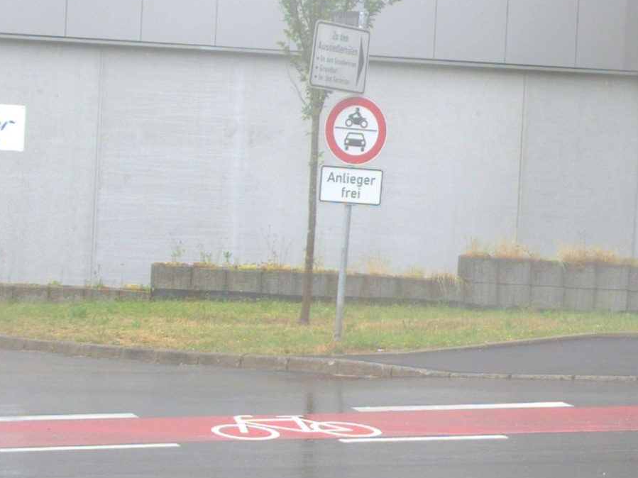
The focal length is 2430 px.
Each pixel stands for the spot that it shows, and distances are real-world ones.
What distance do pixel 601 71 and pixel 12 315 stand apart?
11.9m

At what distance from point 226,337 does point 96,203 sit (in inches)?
444

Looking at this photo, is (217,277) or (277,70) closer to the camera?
(217,277)

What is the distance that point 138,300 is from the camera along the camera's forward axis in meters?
26.9

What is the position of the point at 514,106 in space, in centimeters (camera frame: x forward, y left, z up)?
(3366, -271, 182)

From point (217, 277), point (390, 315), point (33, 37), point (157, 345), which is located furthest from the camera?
point (33, 37)

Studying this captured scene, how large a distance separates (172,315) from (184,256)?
8.08m

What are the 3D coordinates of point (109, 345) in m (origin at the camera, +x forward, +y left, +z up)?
(21.90, 1.87, -0.95)

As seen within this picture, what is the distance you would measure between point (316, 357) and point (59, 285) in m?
8.01

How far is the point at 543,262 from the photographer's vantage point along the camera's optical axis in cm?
2830

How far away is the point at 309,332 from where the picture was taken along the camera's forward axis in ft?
74.4

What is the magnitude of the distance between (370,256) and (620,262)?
5767mm

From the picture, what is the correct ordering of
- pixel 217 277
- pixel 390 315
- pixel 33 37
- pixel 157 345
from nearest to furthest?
pixel 157 345 → pixel 390 315 → pixel 217 277 → pixel 33 37

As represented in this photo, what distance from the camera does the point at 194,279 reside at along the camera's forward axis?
2778 cm

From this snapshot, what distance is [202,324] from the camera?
24.2 meters

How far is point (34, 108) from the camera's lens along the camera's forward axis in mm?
32824

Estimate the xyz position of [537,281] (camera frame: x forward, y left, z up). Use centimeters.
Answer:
(2832, -255, -50)

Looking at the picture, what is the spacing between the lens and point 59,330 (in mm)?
23355

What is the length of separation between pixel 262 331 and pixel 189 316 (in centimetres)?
276

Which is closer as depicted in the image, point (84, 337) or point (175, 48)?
point (84, 337)

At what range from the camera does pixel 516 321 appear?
24.5 meters

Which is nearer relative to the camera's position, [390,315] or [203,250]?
[390,315]

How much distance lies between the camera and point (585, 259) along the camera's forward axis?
93.2ft
